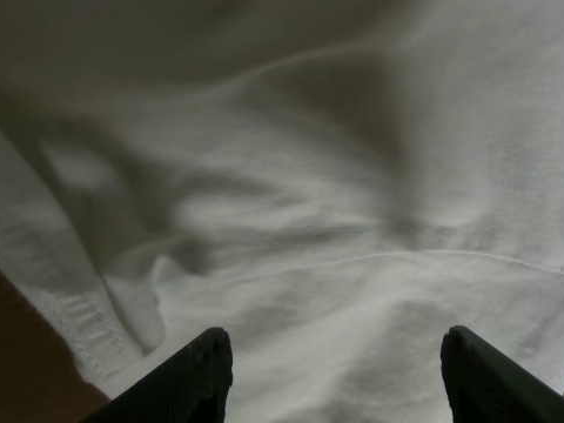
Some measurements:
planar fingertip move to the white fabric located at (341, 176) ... 0.00 m to the right; 0.04 m up
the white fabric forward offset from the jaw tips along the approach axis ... 0.02 m
